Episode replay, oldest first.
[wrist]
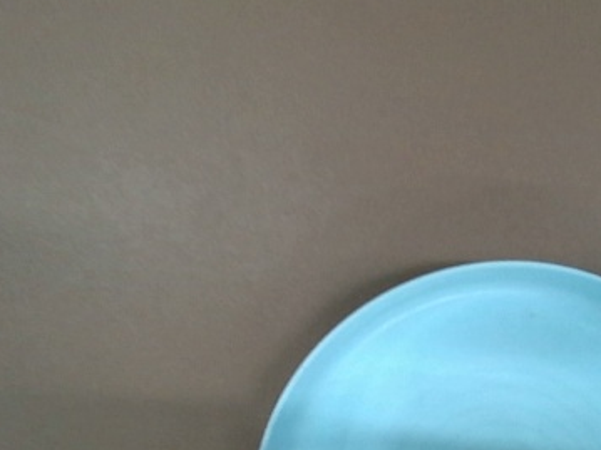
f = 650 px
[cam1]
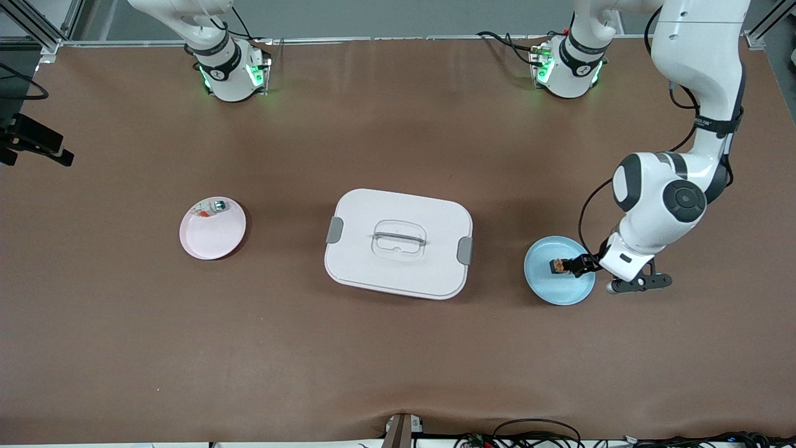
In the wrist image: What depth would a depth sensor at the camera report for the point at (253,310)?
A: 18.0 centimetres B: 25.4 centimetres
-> B
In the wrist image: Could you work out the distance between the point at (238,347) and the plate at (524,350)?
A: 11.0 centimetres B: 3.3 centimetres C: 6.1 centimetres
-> A
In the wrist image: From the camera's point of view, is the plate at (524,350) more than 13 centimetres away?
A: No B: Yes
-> B
